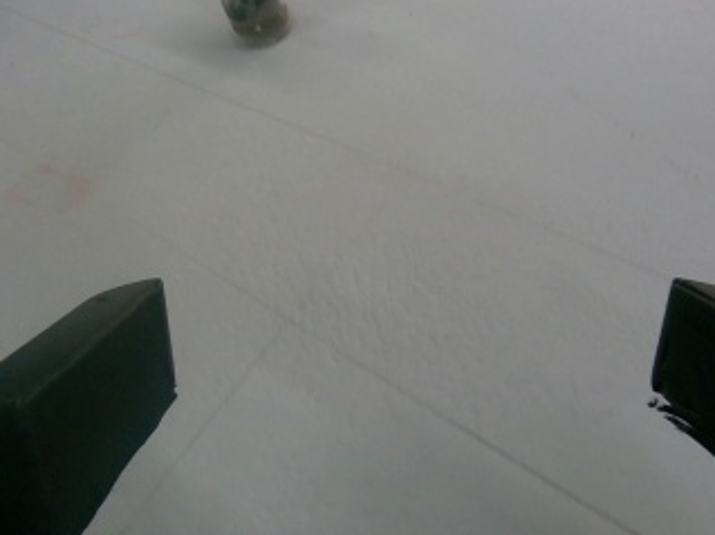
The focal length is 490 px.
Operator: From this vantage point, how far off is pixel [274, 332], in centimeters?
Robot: roughly 20.3 cm
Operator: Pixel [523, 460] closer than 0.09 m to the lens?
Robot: no
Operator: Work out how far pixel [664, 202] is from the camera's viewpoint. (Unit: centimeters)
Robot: roughly 20.7 cm
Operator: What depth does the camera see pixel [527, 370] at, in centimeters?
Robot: roughly 17.8 cm
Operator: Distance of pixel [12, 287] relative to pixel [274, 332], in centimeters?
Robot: roughly 13.9 cm
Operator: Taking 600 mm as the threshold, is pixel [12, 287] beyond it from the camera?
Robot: no
